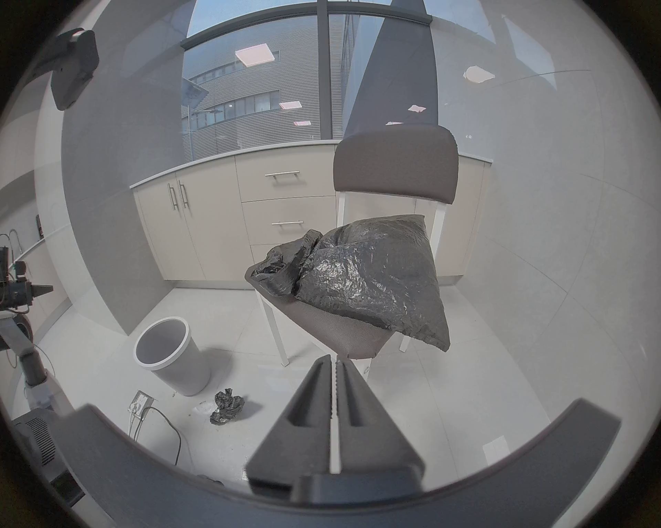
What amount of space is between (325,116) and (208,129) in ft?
3.005

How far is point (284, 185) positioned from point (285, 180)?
0.024 m

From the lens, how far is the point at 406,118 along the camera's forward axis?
983 millimetres

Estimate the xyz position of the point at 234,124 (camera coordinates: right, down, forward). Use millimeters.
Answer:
(-711, -1045, 1010)

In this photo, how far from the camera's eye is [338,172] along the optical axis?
55.9 cm

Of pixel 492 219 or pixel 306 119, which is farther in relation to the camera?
pixel 306 119

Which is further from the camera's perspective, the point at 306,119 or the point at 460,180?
the point at 306,119

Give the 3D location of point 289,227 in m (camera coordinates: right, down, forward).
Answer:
(-0.195, -0.181, 0.834)

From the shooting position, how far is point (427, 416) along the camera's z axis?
17.01 inches

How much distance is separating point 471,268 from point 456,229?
0.280m

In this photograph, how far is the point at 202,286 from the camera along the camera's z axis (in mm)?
1094

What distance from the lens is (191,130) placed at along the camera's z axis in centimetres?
98.2

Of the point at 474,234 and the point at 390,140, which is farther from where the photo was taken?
the point at 474,234

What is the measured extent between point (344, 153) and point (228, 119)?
1.180 m

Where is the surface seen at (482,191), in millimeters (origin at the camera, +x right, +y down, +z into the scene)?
(798, -385, 718)

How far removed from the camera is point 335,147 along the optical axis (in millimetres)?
658

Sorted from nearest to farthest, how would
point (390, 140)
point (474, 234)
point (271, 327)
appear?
point (390, 140) → point (271, 327) → point (474, 234)

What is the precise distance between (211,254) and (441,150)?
3.699 feet

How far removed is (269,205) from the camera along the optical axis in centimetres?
77.9

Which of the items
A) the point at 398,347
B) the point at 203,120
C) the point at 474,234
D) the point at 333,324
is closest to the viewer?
the point at 333,324

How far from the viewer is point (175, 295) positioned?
102.1 centimetres

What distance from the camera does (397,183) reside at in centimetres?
44.4

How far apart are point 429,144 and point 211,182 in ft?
2.955
